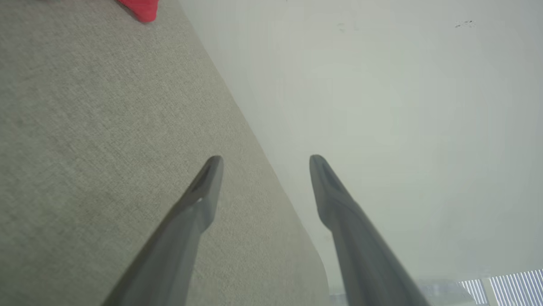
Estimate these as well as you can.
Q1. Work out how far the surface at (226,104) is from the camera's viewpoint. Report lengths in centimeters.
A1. 37.3

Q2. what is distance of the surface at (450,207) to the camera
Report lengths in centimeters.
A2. 75.9

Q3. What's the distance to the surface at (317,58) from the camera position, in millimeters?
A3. 532

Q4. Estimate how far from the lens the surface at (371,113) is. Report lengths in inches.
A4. 23.6

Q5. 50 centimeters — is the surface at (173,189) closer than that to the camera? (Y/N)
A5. Y

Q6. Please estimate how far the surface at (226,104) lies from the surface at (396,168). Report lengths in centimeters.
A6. 58.9

